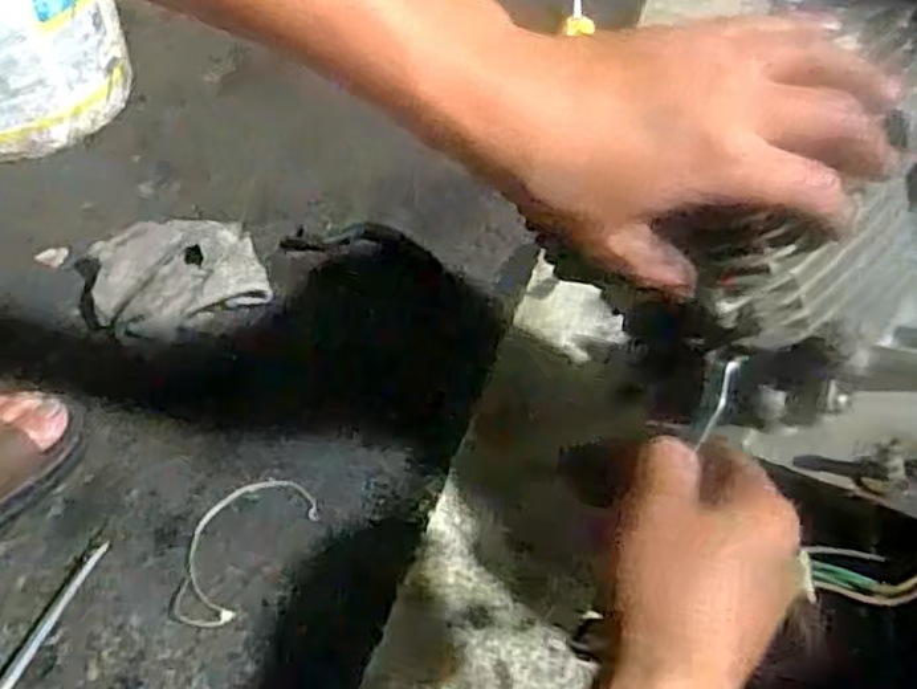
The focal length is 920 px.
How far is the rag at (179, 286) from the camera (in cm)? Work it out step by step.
Endpoints: (89, 291), (273, 291)
Real span: about 14.9 cm
Apparent span = 273 - 89 = 184 px
Depth = focal length * real span / apparent span = 920 * 14.9 / 184 = 74.5 cm
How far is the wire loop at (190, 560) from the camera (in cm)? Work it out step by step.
Endpoints: (291, 480), (172, 620)
Real span: about 12.1 cm
Apparent span = sqrt((291 - 172)^2 + (620 - 480)^2) = 184 px
Depth = focal length * real span / apparent span = 920 * 12.1 / 184 = 60.5 cm
